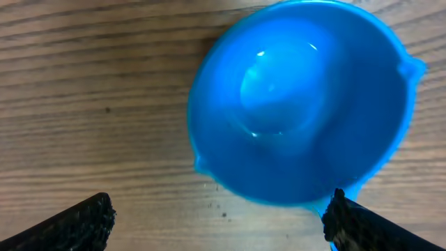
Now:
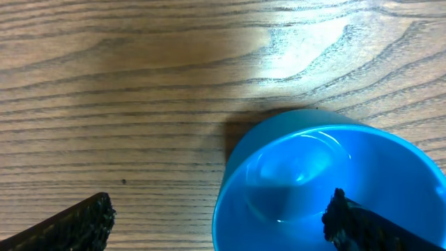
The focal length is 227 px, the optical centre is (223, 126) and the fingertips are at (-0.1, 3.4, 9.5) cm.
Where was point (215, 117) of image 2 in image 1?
[192, 33]
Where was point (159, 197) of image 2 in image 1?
[144, 124]
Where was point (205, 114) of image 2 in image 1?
[181, 31]
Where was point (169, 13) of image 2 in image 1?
out of view
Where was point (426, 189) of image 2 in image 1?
[390, 71]
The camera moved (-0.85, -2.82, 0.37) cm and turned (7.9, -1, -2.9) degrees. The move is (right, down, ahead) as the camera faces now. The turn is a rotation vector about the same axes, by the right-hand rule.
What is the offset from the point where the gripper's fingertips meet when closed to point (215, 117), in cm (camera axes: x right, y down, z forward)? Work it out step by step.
Same point in image 1: (192, 33)
Lens distortion: small
With the camera's turn undone = (192, 33) rotated by (-7.9, 1, 2.9) degrees = (201, 67)
Disparity in y = 67 - 117 = -50 px
Pixels from centre = 67 - 126 = -59 px
Depth = (focal length × move down - pixels from centre × move ahead) / disparity = (227 × (-2.82) - (-59) × 0.37) / (-50) = (-640.14 - (-21.83)) / (-50) = -618.31 / (-50) = 12.4 cm
Right of the camera = (x - centre x) × depth / focal length = (215 - 223) × 12.4 / 227 = -0.4 cm
Down from the camera = (y - centre y) × depth / focal length = (117 - 126) × 12.4 / 227 = -0.5 cm
Offset = (right, down, depth) - fingertips = (-0.4, -0.5, 12.4) - (-0.1, 3.4, 9.5) = (-0.3, -3.9, 2.9) cm
Between the fingers? no
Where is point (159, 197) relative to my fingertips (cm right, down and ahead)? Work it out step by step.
Same point in image 1: (144, 124)
Lens distortion: small
With the camera's turn undone = (144, 124) rotated by (-7.9, 1, 2.9) degrees = (147, 151)
Disparity in y = 151 - 197 = -46 px
Pixels from centre = 151 - 126 = 25 px
Depth = (focal length × move down - pixels from centre × move ahead) / disparity = (227 × (-2.82) - 25 × 0.37) / (-46) = (-640.14 - 9.25) / (-46) = -649.39 / (-46) = 14.1 cm
Right of the camera = (x - centre x) × depth / focal length = (159 - 223) × 14.1 / 227 = -4.0 cm
Down from the camera = (y - centre y) × depth / focal length = (197 - 126) × 14.1 / 227 = 4.4 cm
Offset = (right, down, depth) - fingertips = (-4.0, 4.4, 14.1) - (-0.1, 3.4, 9.5) = (-3.9, 1.0, 4.6) cm
Between the fingers? no
